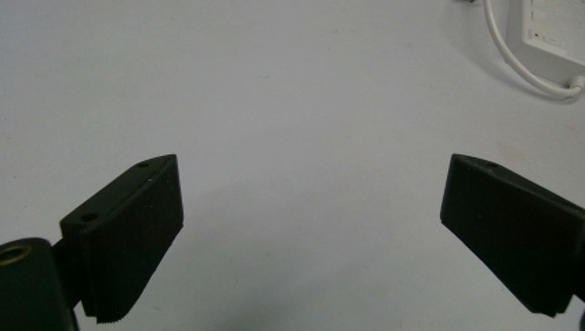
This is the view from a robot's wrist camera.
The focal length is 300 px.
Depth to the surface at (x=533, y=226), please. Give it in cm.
Roughly 7.2 cm from the viewpoint.

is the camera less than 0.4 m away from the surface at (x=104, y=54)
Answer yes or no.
Yes

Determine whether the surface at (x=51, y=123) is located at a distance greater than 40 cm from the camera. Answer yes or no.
No

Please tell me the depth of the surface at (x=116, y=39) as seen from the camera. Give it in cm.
22.6 cm.

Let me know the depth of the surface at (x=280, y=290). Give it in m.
I'd say 0.138 m.

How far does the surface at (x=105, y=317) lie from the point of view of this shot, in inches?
Around 2.5 in.

